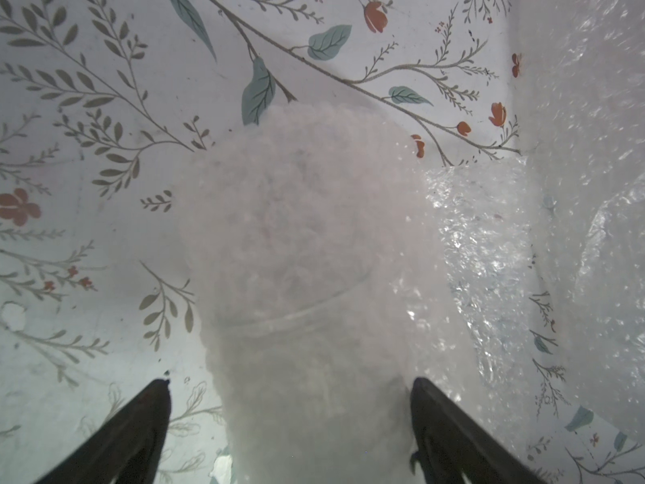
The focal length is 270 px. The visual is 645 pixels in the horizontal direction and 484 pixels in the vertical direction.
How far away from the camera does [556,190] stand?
0.606 feet

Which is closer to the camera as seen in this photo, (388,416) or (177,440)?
(388,416)

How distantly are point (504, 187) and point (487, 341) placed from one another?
0.311 ft

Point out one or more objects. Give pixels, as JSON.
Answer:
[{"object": "wrapped cylinder", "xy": [295, 234]}]

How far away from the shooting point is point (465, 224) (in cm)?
17.8

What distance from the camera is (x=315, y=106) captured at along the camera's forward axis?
0.476 ft

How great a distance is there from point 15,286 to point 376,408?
0.504 feet

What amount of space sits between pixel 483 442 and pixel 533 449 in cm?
19.2

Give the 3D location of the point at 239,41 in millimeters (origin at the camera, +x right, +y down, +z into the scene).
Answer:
(-42, -94, 132)

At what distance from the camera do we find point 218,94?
12.9 centimetres

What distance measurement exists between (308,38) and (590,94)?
156 millimetres

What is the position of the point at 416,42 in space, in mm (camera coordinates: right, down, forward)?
(55, -112, 167)

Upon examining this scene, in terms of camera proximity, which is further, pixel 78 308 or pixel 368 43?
pixel 368 43

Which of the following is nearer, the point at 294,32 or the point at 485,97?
the point at 294,32

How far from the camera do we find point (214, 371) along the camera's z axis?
0.412 ft

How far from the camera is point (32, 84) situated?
102mm

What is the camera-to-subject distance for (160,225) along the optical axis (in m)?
0.12

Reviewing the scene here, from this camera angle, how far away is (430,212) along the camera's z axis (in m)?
0.17
